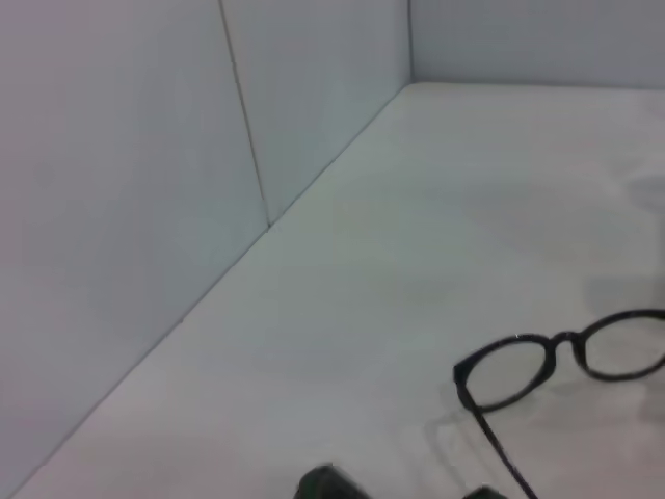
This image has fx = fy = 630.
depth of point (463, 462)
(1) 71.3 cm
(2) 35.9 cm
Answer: 2
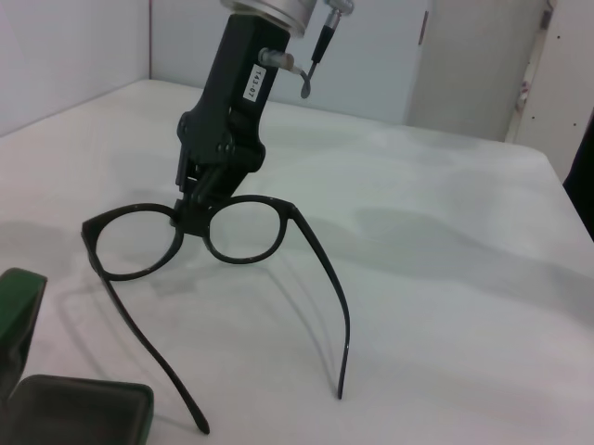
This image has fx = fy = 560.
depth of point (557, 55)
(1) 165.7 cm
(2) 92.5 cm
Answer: 1
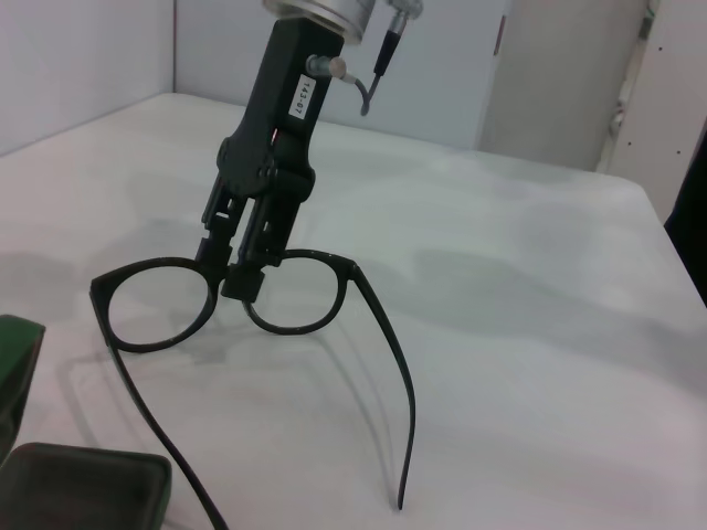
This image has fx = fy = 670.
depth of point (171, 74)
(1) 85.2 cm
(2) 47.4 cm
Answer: 1
